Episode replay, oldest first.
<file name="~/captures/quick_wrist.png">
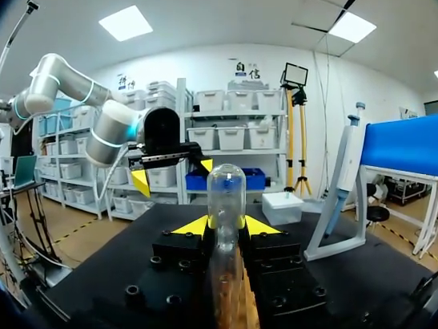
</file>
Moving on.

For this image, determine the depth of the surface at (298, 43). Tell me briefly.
Approximately 1.95 metres.

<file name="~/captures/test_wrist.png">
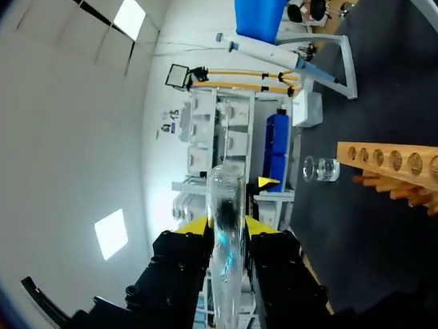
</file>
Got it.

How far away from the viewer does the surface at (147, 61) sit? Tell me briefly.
Around 2.26 metres.

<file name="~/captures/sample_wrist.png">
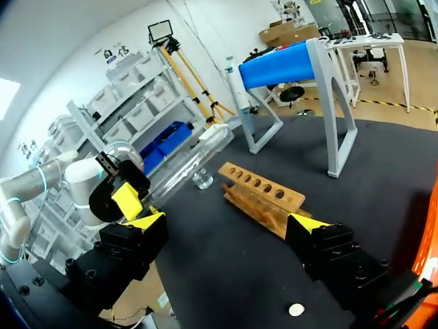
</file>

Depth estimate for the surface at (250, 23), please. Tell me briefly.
Roughly 2.45 metres.

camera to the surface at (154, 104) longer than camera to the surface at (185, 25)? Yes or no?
No.

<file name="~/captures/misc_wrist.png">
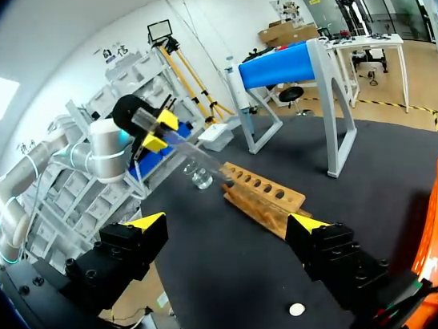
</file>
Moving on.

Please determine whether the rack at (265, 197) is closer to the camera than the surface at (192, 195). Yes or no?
Yes.

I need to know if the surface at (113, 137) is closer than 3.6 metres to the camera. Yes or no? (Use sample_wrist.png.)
Yes.

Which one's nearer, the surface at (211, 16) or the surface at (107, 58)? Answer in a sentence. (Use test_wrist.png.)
The surface at (107, 58) is closer.

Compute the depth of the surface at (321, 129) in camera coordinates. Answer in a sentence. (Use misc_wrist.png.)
I'd estimate 0.43 metres.

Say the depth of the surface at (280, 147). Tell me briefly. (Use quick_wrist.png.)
2.10 metres or so.

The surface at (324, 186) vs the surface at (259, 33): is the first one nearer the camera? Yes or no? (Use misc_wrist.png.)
Yes.

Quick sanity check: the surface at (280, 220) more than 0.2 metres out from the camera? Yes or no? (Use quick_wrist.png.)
Yes.

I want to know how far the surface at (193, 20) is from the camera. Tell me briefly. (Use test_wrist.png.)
2.15 metres from the camera.

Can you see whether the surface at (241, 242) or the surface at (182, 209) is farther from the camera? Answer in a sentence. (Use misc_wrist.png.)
The surface at (182, 209) is further away.

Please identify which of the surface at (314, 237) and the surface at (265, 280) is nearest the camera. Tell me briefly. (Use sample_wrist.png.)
The surface at (314, 237), I think.

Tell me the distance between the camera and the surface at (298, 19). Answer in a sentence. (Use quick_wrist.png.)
The surface at (298, 19) sits about 1.38 metres away.

